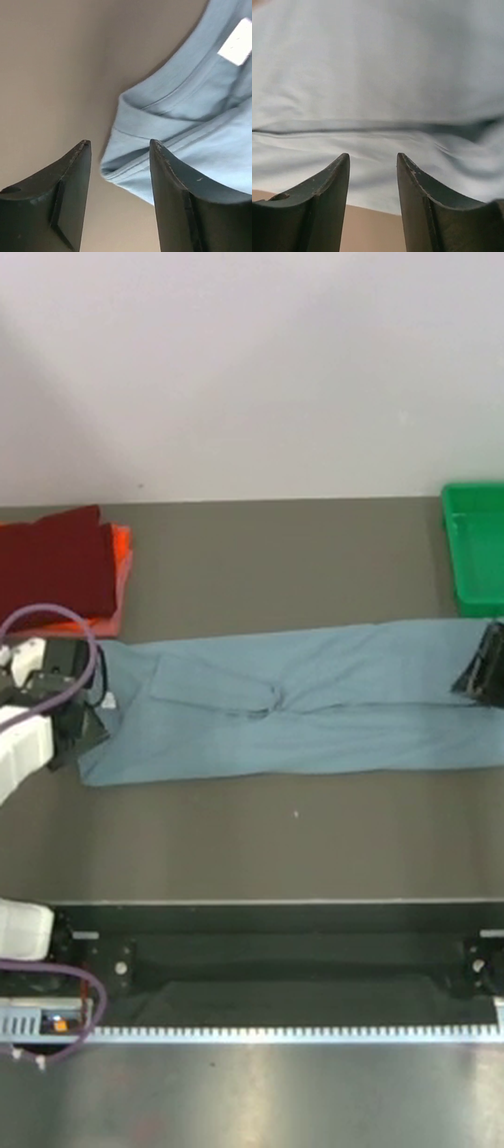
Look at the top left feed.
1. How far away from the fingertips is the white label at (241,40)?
4.1 in.
